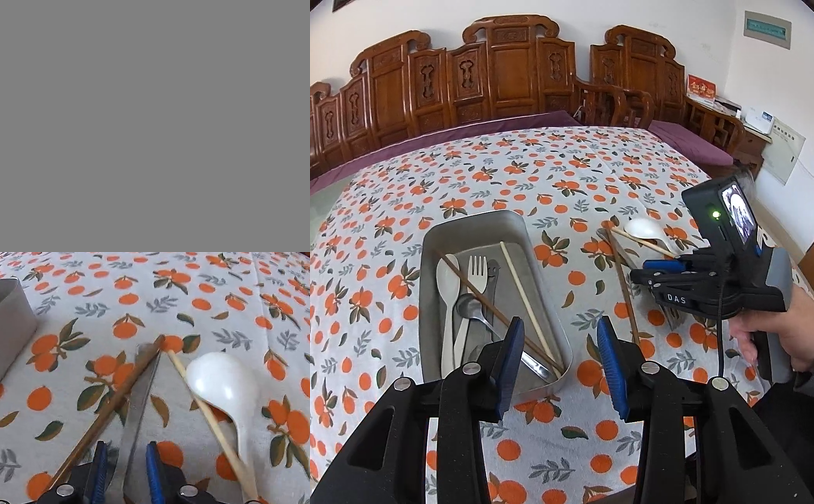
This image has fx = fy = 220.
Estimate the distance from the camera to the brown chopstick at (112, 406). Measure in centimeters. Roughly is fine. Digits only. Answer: 15
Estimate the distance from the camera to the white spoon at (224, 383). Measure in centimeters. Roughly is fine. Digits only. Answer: 14
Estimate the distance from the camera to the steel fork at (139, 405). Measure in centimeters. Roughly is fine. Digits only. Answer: 15
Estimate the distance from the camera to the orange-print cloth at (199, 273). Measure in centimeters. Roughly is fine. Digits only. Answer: 26
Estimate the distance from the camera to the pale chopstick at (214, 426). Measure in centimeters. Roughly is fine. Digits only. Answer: 14
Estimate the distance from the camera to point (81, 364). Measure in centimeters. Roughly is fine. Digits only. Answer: 17
